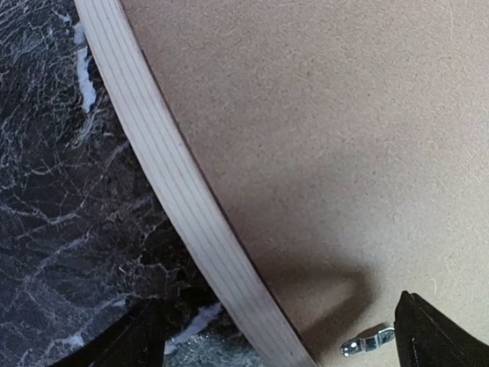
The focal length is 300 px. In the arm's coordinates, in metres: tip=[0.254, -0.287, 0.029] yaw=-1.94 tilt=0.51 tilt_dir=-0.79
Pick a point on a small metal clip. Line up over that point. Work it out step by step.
Small metal clip: pixel (362, 344)
Going straight down, the gripper lands at: (277, 309)
Error right in the image: about 0.036 m
Error up in the image: about -0.025 m
Image right, in the arm's axes = (cos(yaw), sin(yaw)) = (cos(-1.94), sin(-1.94)) = (-0.361, -0.933)
Image up, in the arm's axes = (-sin(yaw), cos(yaw)) = (0.933, -0.361)
Move = error right * image right + error up * image up = 0.036 * (-0.361, -0.933) + (-0.025) * (0.933, -0.361) = (-0.036, -0.025) m
Target = tip + move = (0.254, -0.287) + (-0.036, -0.025) = (0.218, -0.312) m
Length of the move = sqrt((-0.036)^2 + (-0.025)^2) = 0.044 m
Lined up to begin with (within 0.02 m)? 0.044 >= 0.02, so no
